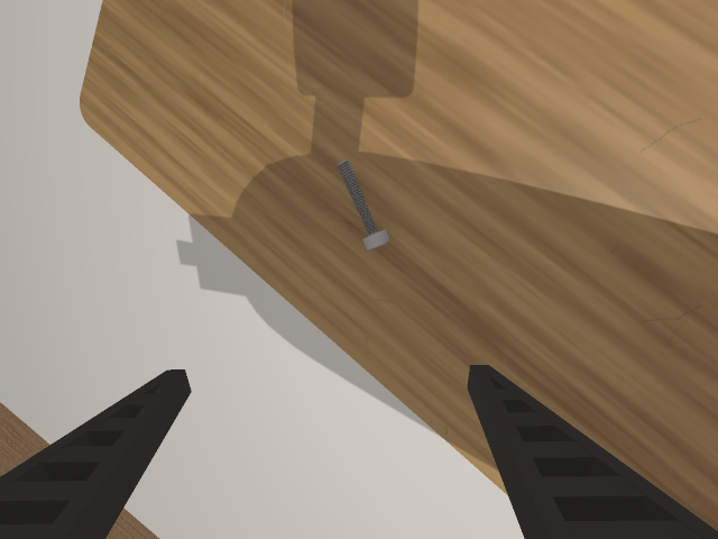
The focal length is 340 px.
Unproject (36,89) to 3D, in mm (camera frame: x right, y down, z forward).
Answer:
(-170, -95, 176)

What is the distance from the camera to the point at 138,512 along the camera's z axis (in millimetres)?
247

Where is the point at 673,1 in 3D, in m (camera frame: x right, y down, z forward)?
(0.083, -0.071, 0.091)

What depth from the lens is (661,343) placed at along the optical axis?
0.111 metres

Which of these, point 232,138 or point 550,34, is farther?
point 232,138

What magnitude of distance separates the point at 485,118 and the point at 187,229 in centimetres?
14.0

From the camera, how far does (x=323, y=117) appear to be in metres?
0.129

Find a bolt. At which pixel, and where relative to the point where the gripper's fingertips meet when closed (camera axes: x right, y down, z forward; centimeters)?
(362, 207), offset (1.0, -5.2, 3.7)

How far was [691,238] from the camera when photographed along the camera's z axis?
102mm

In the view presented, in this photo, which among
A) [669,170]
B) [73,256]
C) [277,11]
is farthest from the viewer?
[73,256]

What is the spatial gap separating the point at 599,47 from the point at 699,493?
0.150 m

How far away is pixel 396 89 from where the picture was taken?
118mm

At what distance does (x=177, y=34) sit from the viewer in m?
0.141

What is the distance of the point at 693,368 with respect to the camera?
0.360ft

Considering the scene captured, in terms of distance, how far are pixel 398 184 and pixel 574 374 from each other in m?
0.093

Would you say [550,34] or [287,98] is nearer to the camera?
[550,34]

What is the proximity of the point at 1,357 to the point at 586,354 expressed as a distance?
1.257 feet

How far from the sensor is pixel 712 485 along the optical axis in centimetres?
11.6
